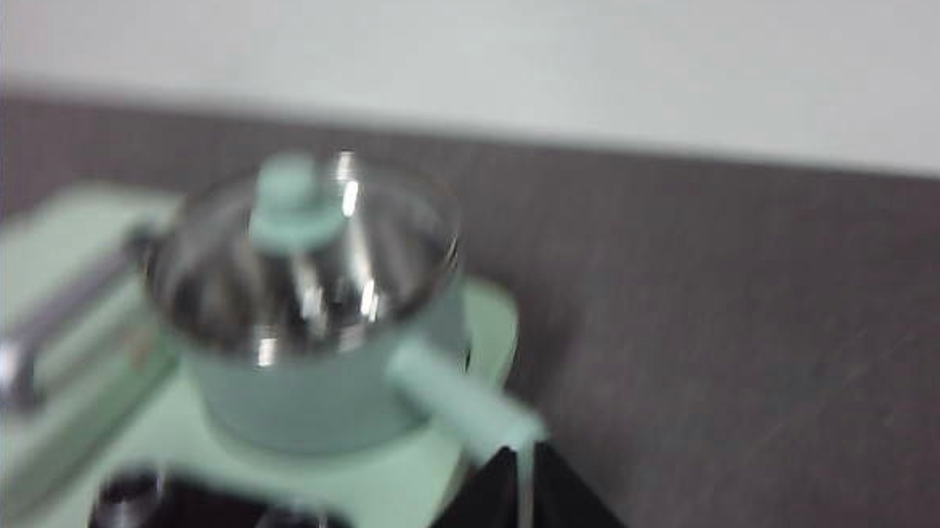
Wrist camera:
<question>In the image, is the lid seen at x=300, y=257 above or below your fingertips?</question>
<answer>above</answer>
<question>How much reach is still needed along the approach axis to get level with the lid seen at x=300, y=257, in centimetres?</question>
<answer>22.8</answer>
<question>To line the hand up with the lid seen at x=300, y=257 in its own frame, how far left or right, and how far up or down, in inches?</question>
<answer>left by 4.2 / down by 1.4</answer>
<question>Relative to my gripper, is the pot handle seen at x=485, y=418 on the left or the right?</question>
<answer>left</answer>
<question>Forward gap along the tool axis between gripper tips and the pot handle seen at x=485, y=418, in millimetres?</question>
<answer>171</answer>
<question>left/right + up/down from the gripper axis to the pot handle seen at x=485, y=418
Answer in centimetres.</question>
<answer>left by 1.6 / down by 9.2</answer>
